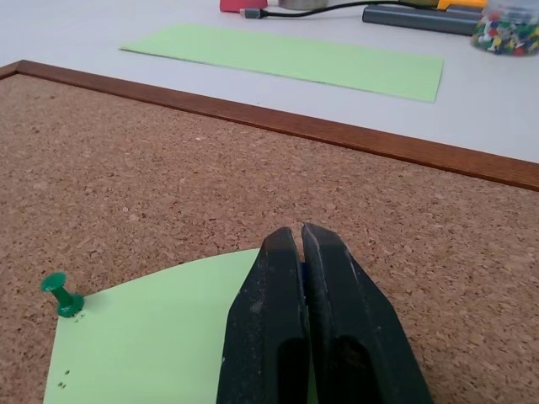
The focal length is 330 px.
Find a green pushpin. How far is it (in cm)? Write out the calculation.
Position in the image: (70, 302)
Opposite edges: (49, 275), (75, 313)
Span in pixels = sqrt((75 - 49)^2 + (313 - 275)^2) = 46 px
True span ≈ 1.4 cm
Depth = focal length * true span / span in pixels = 330 * 1.4 / 46 = 10.0 cm
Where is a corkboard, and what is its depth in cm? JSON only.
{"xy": [122, 189], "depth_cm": 14.2}
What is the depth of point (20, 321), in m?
0.10
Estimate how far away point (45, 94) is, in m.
0.22
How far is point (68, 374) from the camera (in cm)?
8.7
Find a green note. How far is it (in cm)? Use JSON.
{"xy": [405, 75], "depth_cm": 25.5}
